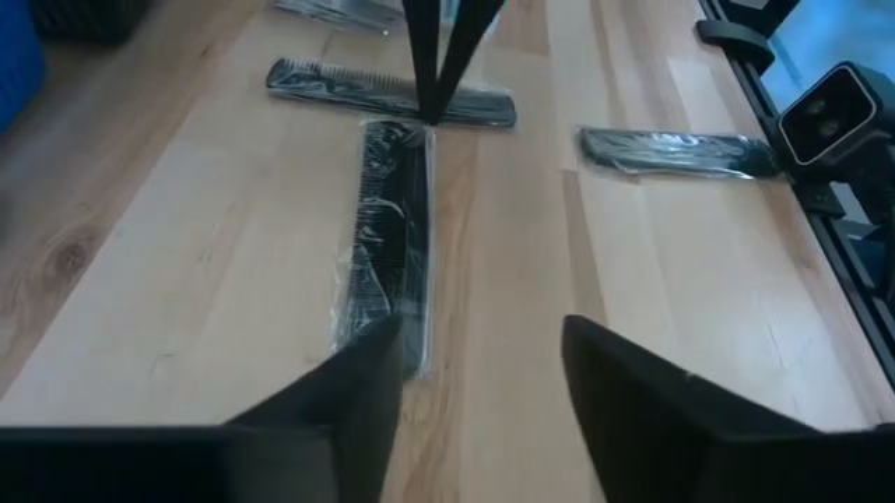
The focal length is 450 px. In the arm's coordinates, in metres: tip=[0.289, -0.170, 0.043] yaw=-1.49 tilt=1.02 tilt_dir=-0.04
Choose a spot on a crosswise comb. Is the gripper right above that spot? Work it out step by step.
Crosswise comb: pixel (469, 104)
Where the gripper would land: (449, 409)
Gap right in the image ≈ 0.008 m
Gap up in the image ≈ 0.163 m
Image right, in the arm's axes = (cos(yaw), sin(yaw)) = (cos(-1.49), sin(-1.49)) = (0.081, -0.997)
Image up, in the arm's axes = (-sin(yaw), cos(yaw)) = (0.997, 0.081)
Move = gap right × image right + gap up × image up = 0.008 × (0.081, -0.997) + 0.163 × (0.997, 0.081) = (0.163, 0.005) m
Target = tip + move = (0.289, -0.170) + (0.163, 0.005) = (0.452, -0.165) m
Distance to move = √(0.163² + 0.005²) = 0.163 m
Lined up (within 0.02 m)? 0.163 ≥ 0.02, so no
